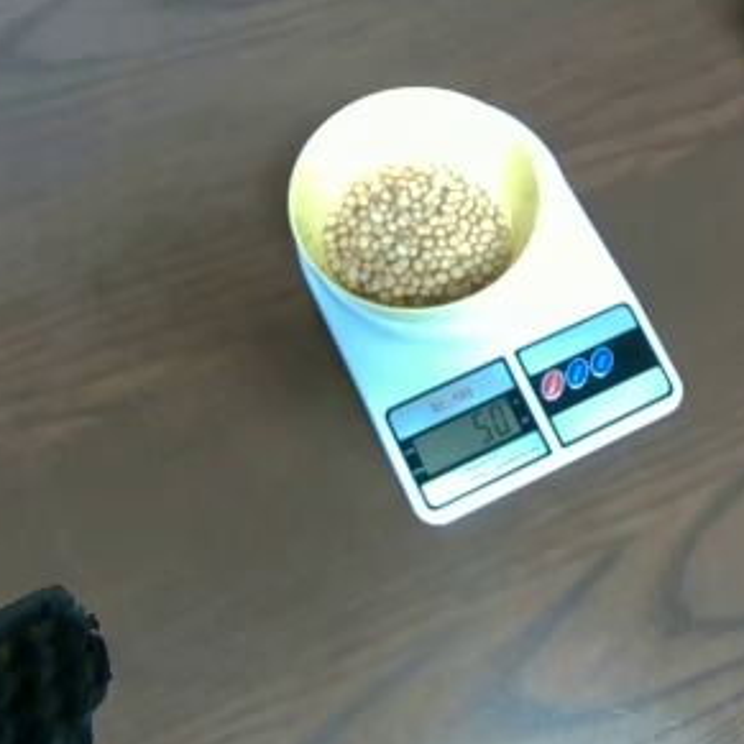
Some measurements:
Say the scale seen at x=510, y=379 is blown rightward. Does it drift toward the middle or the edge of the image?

the edge

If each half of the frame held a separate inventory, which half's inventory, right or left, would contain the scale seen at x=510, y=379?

right

